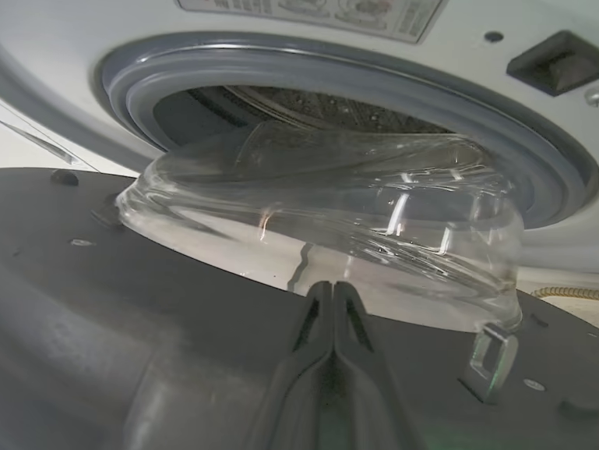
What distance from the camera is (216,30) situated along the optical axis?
0.134 m

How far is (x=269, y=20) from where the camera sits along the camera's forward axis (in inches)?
4.75

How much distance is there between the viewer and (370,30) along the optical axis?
111mm

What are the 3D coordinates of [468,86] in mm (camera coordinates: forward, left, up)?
(122, -55, 45)

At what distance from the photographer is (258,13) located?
119mm

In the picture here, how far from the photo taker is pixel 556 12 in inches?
3.29

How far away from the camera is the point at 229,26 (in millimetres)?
129

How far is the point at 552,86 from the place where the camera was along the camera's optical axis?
0.356 ft

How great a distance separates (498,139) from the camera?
5.75 inches

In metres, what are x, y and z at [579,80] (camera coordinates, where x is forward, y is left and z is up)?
(0.103, -0.079, 0.041)

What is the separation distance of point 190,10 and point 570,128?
0.135 metres

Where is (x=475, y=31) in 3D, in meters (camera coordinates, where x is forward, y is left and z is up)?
(0.098, -0.046, 0.051)

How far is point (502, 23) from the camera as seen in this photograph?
92mm
